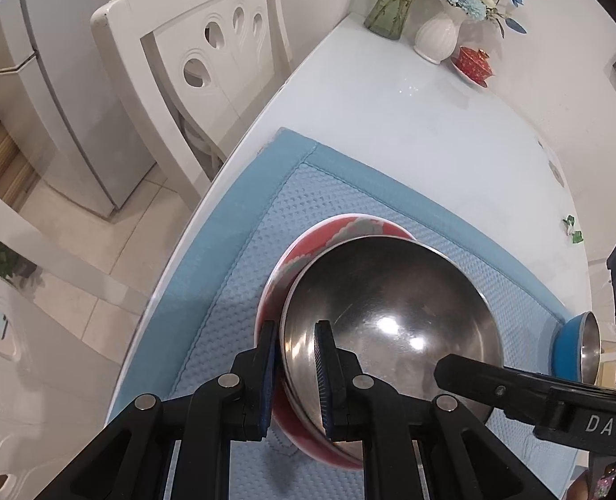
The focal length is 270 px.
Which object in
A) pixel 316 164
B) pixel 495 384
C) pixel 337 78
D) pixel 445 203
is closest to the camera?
pixel 495 384

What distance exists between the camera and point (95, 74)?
0.387 m

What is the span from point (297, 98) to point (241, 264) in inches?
7.56

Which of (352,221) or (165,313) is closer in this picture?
(352,221)

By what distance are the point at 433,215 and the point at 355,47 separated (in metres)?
0.324

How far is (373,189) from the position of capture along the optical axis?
21.7 cm

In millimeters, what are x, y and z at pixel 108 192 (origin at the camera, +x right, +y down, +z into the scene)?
(-617, -186, 679)

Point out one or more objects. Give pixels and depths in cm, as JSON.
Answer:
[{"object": "white table", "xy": [409, 108], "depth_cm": 30.6}, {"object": "blue mat", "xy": [253, 237], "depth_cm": 17.9}, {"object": "saucer", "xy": [469, 79], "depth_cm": 41.3}, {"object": "red patterned bowl", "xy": [360, 225], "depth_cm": 12.8}, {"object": "steel bowl", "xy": [391, 313], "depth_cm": 13.8}]

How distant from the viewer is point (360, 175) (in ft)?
0.718

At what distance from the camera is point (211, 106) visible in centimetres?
24.5

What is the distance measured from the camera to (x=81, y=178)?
557 mm

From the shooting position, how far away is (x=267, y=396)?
0.076 m

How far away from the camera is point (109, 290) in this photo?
19.4 cm

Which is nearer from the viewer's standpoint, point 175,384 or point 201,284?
point 175,384

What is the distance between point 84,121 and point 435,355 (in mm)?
776

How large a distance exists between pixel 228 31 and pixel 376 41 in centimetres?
30.3

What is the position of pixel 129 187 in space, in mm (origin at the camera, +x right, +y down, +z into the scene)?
(-615, -224, 788)

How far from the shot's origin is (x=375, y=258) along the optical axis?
0.428ft
